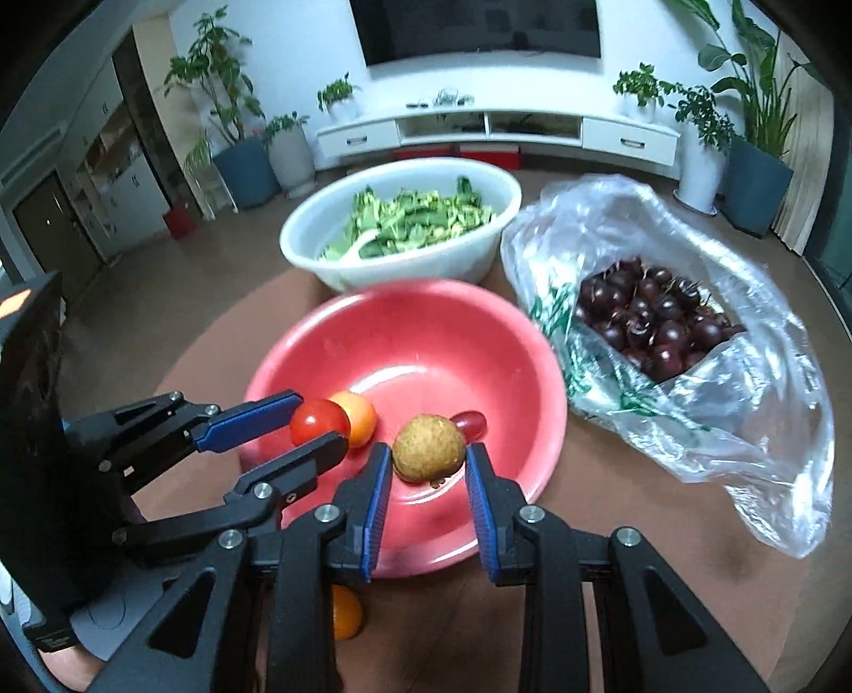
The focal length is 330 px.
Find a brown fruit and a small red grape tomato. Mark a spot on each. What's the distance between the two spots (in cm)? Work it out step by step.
Brown fruit: at (429, 446), depth ≈ 11.4 cm
Small red grape tomato: at (472, 422), depth ≈ 20.7 cm
Gap across the image ≈ 2.9 cm
Depth gap = 20.7 − 11.4 = 9.3 cm
Straight-line distance = √(gap across the image² + depth gap²) = √(2.9² + 9.3²) = 9.7 cm
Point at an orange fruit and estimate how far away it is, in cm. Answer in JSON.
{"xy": [360, 419], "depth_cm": 20.5}
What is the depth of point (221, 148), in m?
1.627
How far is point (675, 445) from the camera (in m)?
0.143
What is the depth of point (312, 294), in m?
0.348
